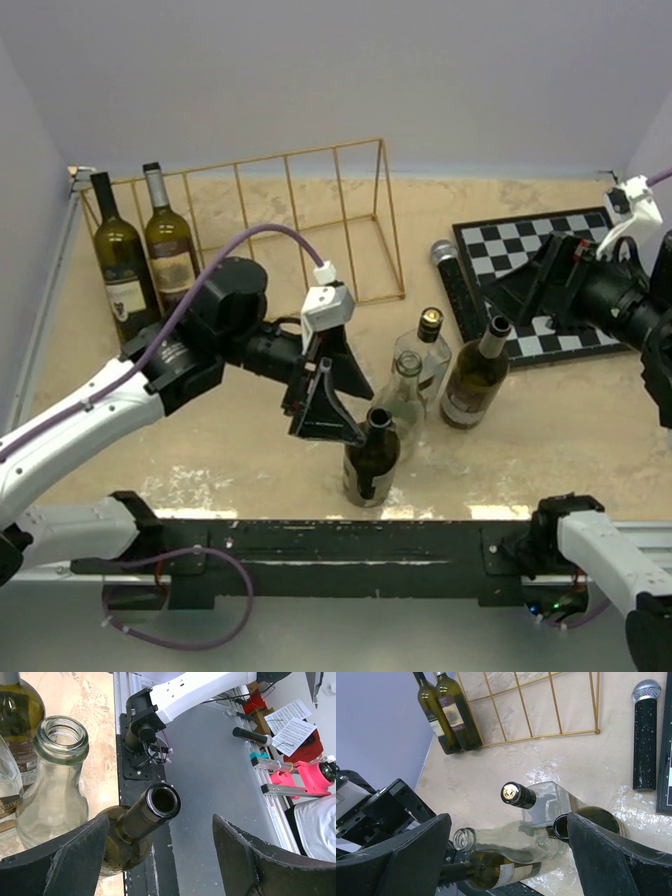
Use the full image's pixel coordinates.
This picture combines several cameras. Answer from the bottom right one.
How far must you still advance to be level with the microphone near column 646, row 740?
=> Approximately 270 millimeters.
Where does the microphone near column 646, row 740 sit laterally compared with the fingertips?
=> Probably 271 millimeters to the right.
